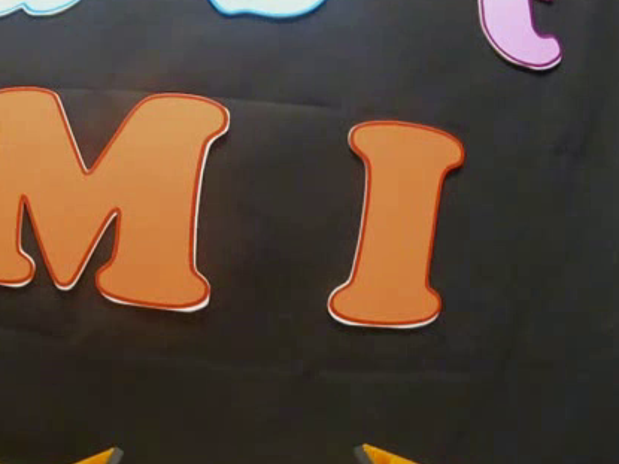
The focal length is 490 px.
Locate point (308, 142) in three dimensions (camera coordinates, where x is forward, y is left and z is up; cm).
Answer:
(56.8, 0.0, 12.2)

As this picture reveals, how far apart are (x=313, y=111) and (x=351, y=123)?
4.9cm

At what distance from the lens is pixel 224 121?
54.9 centimetres

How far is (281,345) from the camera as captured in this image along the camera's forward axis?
1.861 ft

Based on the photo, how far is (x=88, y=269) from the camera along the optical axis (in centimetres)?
53.5

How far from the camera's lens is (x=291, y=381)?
56.8cm

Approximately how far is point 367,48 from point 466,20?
171 millimetres

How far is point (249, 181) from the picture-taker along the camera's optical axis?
1.835ft

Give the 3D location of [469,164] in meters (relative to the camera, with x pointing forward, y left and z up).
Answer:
(0.592, -0.209, 0.097)

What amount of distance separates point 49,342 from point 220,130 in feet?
1.233

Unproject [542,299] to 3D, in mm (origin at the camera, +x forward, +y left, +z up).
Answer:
(606, -327, -102)

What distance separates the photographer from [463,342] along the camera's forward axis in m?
0.593

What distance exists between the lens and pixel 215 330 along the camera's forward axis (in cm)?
55.8

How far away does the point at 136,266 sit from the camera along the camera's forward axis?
537 millimetres

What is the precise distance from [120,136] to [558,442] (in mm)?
808

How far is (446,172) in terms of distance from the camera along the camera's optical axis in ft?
1.910

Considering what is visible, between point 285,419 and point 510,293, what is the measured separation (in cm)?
35.0

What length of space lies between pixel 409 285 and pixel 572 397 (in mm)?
353
